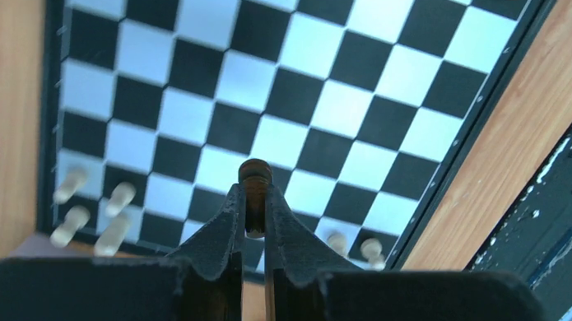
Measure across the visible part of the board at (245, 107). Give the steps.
Real span ~ 32.3 cm
Opposite edges: (44, 107), (490, 107)
Span in the image = 490 - 44 = 446 px
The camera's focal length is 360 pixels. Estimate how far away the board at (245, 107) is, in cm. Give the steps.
Distance = focal length * real span / span in the image = 360 * 32.3 / 446 = 26.1 cm
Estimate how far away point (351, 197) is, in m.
0.28
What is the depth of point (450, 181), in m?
0.28
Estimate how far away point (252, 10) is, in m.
0.23
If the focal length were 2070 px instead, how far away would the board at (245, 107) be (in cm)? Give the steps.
Distance = focal length * real span / span in the image = 2070 * 32.3 / 446 = 149.9 cm
